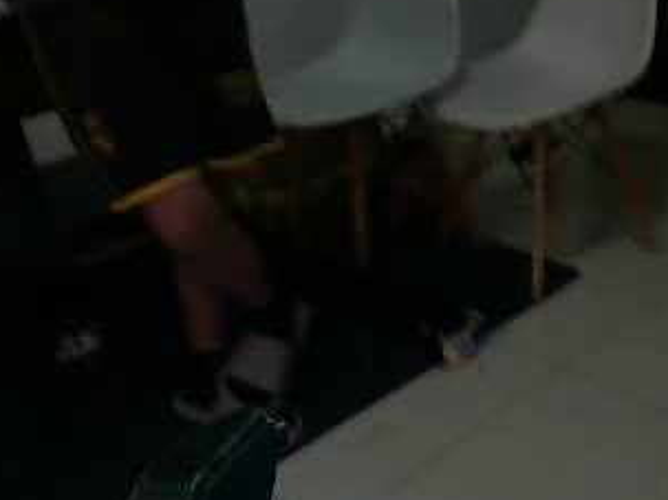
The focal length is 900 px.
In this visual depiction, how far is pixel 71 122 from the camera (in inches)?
48.39

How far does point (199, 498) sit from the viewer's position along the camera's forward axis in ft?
0.273

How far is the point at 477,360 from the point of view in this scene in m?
1.598

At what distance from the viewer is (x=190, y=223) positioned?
4.136 feet

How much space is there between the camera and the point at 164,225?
49.54 inches

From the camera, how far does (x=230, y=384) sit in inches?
59.62

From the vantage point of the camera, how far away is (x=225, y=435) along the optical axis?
0.100 metres
